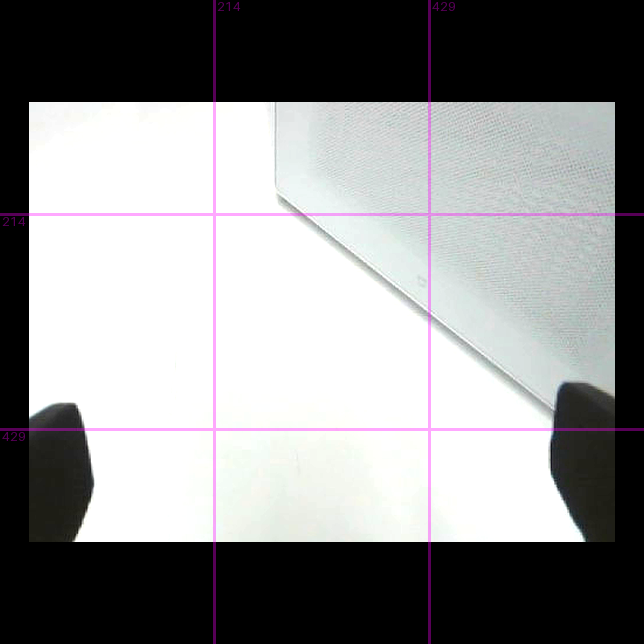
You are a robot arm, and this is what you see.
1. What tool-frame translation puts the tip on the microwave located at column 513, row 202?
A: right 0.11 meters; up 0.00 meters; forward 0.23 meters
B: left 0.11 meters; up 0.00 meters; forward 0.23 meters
A
